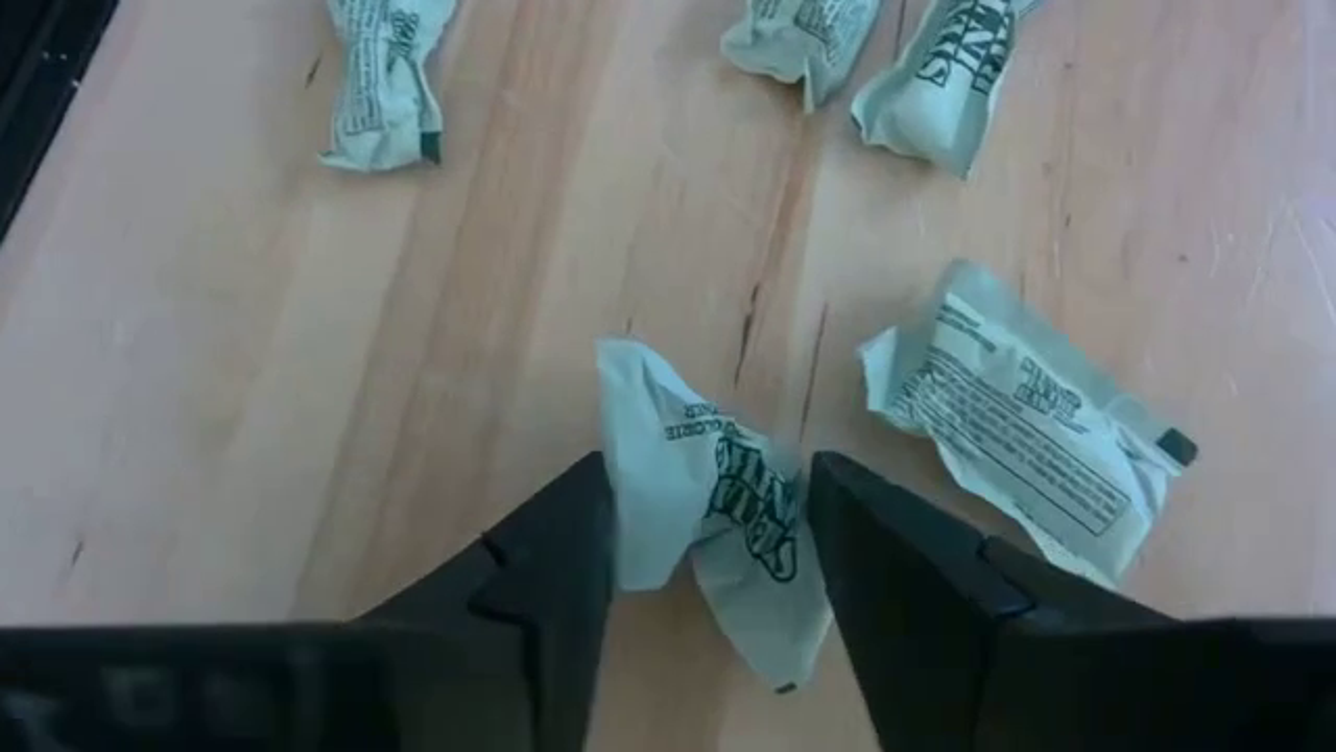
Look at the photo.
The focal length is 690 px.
### Depth of the pale Stevia packet near (x=1055, y=445) from the viewer? Measure in centimetres. Leave out the unit.
10.6

### Length of the pale Stevia packet near (x=1055, y=445) (longest side)? Measure in centimetres. Leave out the unit.
4.9

